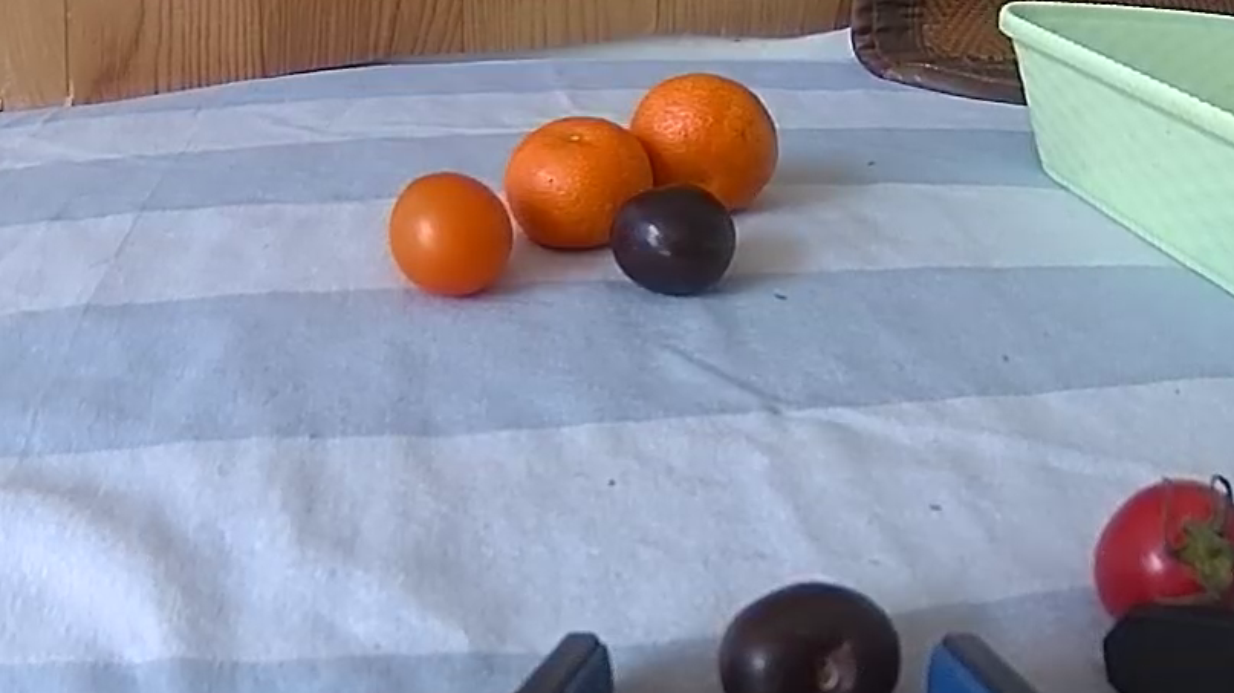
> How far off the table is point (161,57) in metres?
0.000
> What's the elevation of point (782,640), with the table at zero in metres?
0.018
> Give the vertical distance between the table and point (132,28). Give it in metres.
0.017
